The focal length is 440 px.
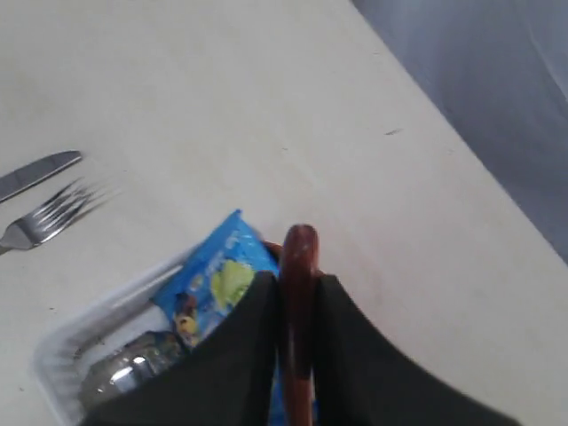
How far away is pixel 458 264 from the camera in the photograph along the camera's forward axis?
0.442 m

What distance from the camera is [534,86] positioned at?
529 mm

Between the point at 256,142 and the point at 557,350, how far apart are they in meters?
0.368

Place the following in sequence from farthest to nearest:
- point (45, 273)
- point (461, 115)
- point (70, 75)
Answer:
point (461, 115) > point (70, 75) > point (45, 273)

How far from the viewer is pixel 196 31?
1.419ft

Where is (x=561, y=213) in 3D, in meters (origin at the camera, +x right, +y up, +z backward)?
(0.376, -0.023, -0.596)

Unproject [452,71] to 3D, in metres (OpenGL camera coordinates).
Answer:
(0.229, 0.169, -0.597)

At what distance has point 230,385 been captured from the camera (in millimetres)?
64

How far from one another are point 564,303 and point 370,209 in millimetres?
238

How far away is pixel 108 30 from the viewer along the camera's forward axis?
0.402 meters

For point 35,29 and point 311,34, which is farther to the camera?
point 311,34

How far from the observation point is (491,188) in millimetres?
489

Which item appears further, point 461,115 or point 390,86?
point 461,115

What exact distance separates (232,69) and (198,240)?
0.175 metres

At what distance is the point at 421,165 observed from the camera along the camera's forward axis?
0.468m

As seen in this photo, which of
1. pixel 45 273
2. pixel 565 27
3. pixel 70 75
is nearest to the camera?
pixel 45 273

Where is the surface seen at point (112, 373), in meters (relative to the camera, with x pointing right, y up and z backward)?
(-0.119, -0.124, -0.308)

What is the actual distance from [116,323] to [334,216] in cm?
20.8

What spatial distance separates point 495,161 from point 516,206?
15.4 cm

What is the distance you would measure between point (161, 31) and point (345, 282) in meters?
0.293

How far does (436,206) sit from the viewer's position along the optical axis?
1.499 ft

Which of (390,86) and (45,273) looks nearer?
(45,273)

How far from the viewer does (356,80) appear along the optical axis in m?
0.479
